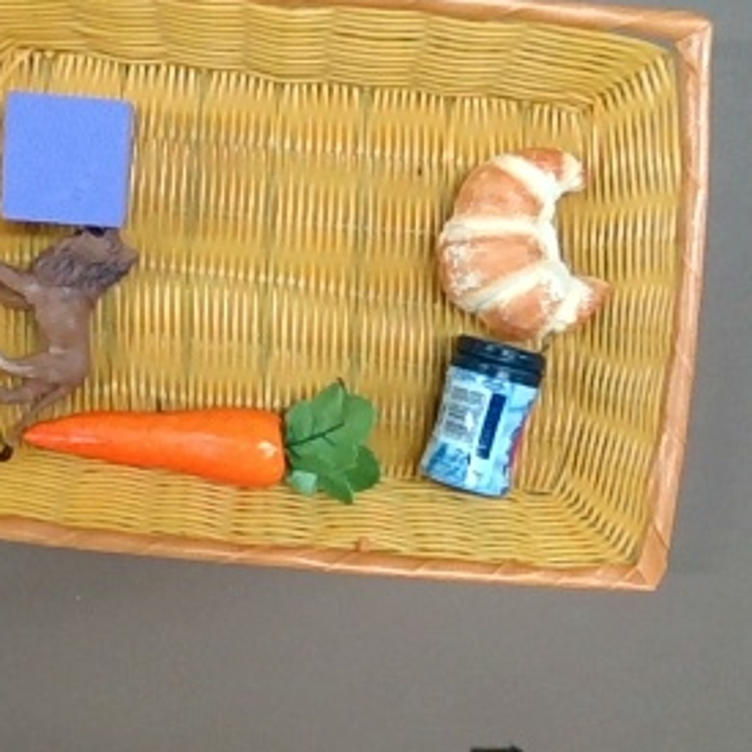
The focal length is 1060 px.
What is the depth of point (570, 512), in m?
0.574
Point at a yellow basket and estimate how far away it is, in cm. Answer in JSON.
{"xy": [315, 116], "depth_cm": 56.7}
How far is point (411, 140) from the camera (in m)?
0.568
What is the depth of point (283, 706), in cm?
60.5
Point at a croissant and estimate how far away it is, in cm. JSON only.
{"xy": [504, 269], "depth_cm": 53.1}
